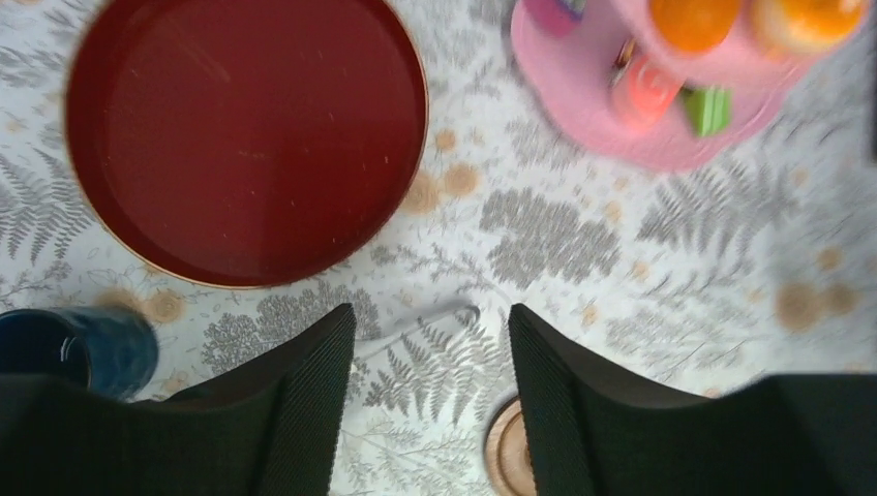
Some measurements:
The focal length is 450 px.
Question: Which way does the red tray at pixel (247, 102) travel if it's shoved inward, toward the photo's middle, left or right?
A: left
B: right
Answer: B

Question: Sharing only one half of the picture, right or left, which half would mostly show the red tray at pixel (247, 102)?
A: right
B: left
Answer: B

